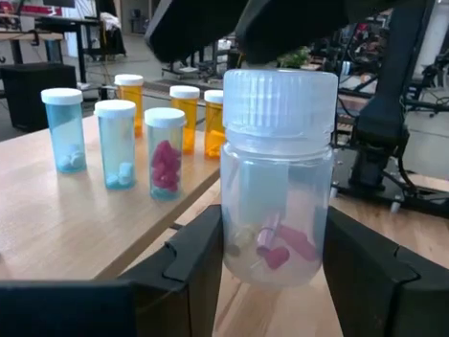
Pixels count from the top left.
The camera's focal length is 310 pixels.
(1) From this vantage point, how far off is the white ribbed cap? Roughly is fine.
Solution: 0.08 m
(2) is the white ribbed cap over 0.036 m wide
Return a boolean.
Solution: False
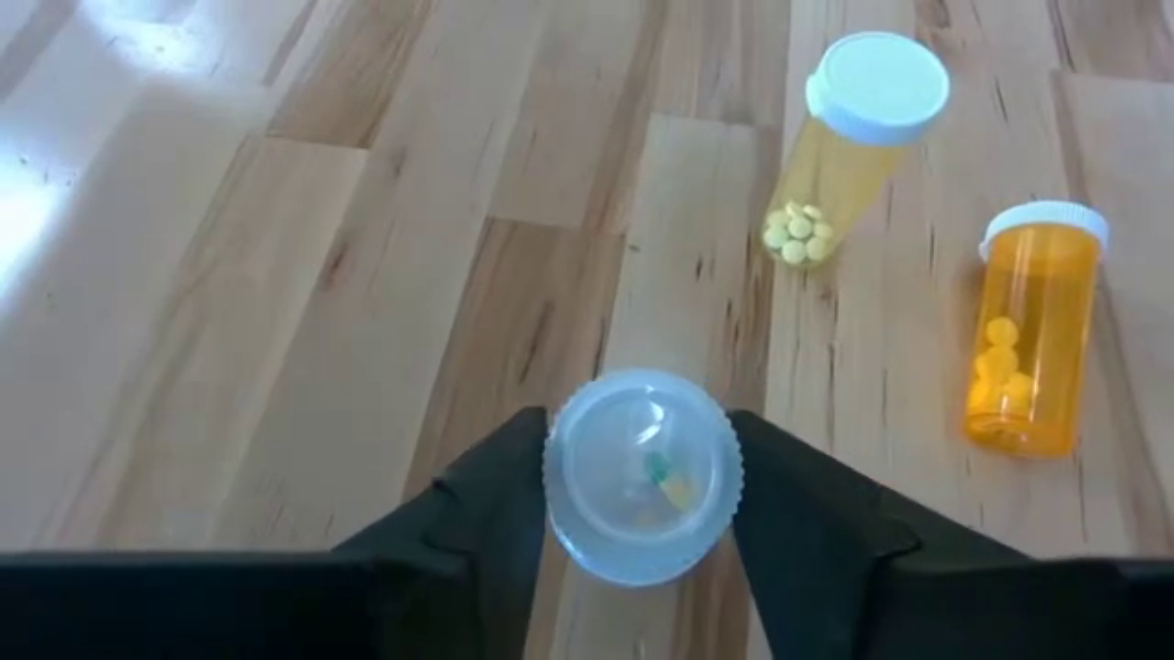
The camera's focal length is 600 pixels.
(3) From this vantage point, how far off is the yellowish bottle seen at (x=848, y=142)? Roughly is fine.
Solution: 0.13 m
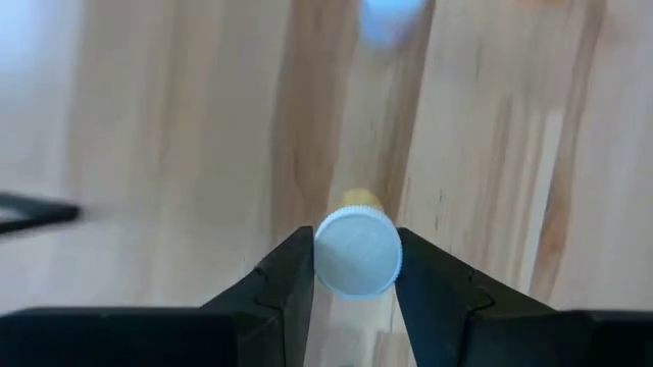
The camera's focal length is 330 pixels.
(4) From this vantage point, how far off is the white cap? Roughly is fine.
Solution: 0.09 m
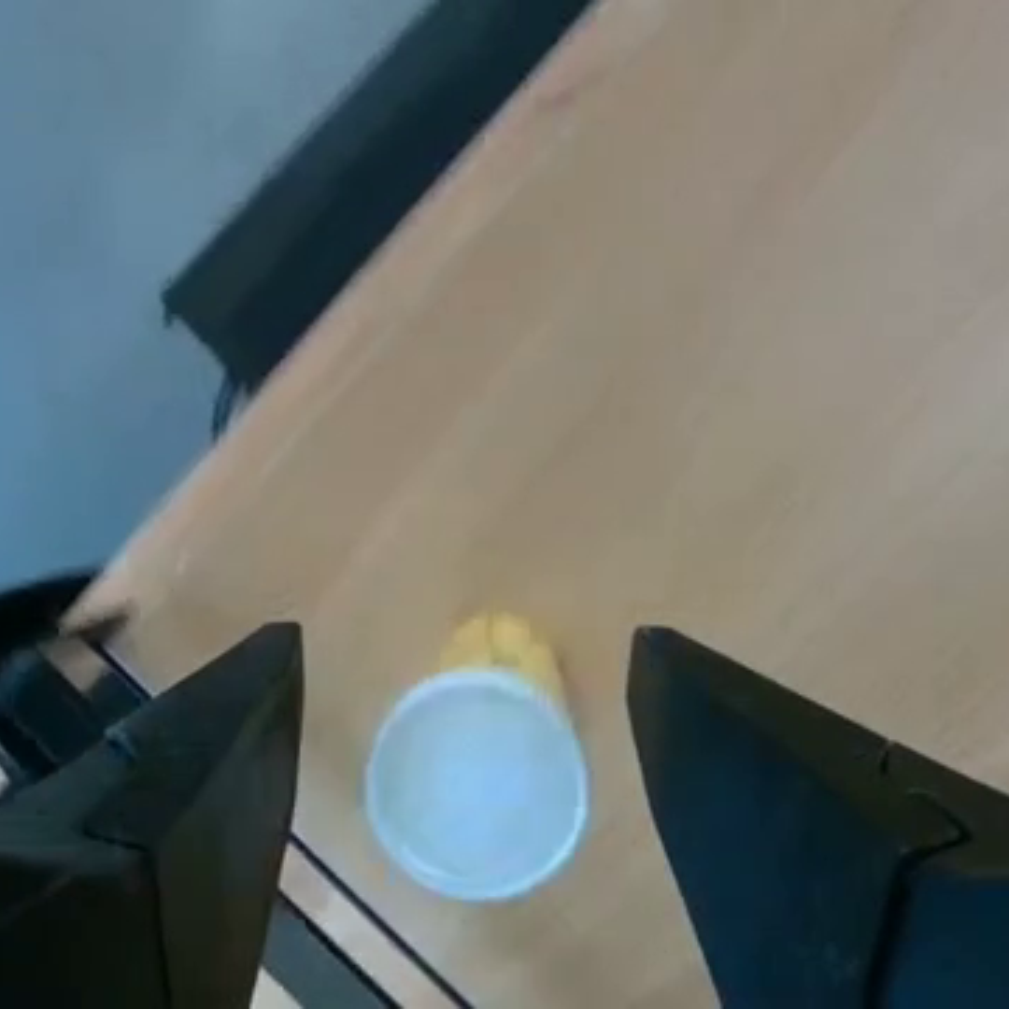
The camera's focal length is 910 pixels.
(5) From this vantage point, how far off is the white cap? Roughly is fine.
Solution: 0.11 m
